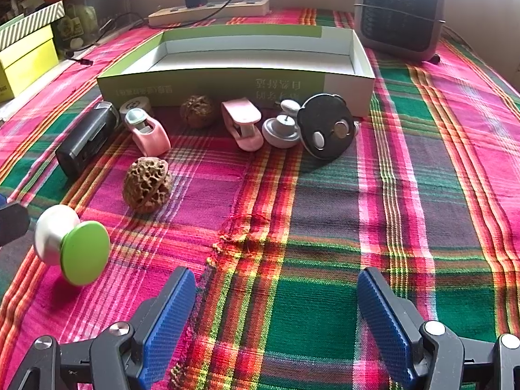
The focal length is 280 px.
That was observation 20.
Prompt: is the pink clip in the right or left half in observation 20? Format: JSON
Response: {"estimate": "left"}

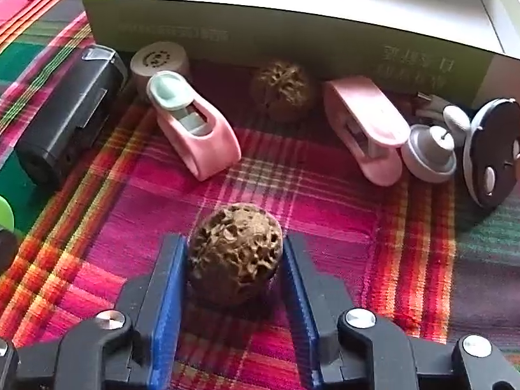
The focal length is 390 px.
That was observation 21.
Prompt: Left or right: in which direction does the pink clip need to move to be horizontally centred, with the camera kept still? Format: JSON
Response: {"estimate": "left"}

